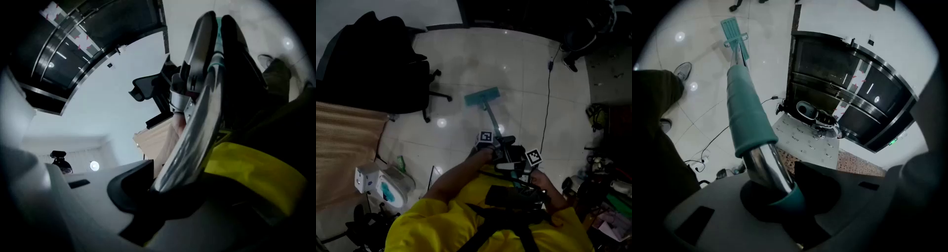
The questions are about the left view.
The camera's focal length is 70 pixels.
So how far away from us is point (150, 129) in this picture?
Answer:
About 120.1 cm.
